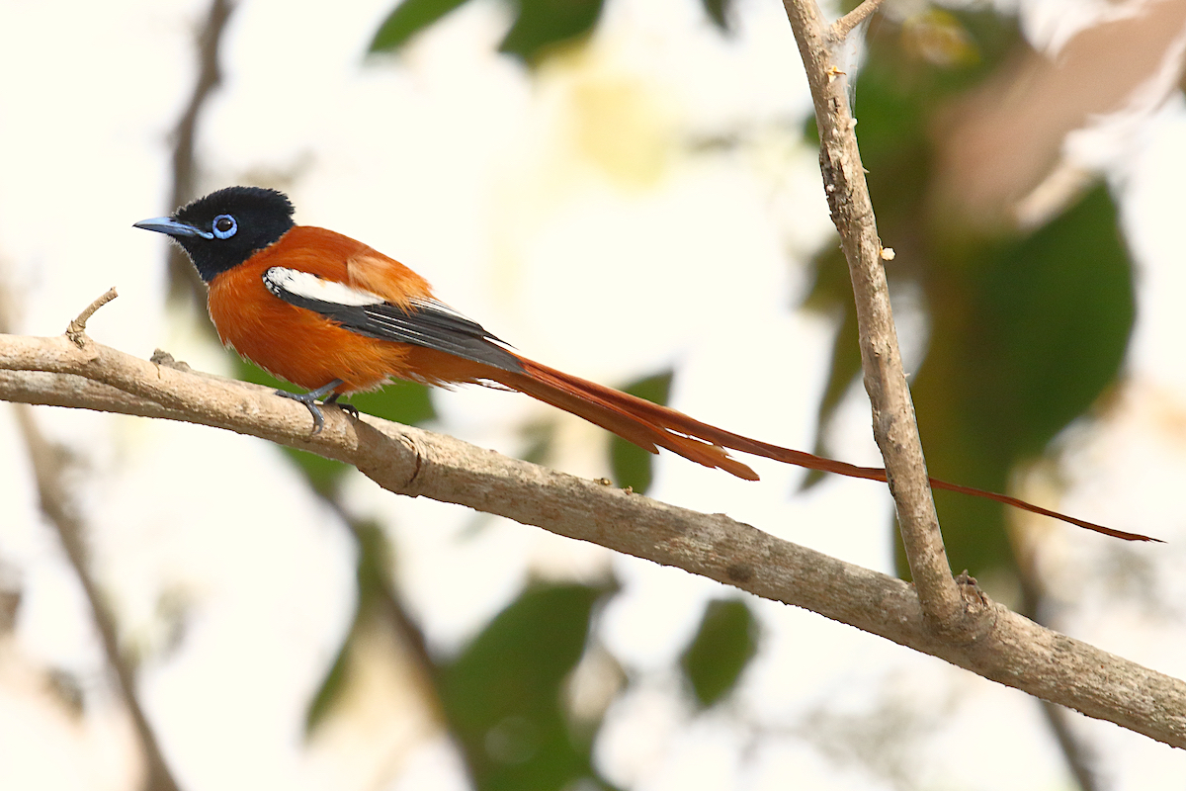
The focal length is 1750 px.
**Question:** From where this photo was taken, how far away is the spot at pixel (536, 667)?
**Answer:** Around 23.9 inches

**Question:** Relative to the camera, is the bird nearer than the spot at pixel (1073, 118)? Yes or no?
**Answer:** No

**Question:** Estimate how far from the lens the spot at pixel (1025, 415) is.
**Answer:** Around 21.6 inches

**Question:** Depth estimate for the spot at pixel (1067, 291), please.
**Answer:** Around 21.5 inches

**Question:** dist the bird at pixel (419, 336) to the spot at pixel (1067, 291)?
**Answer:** Around 8.1 inches

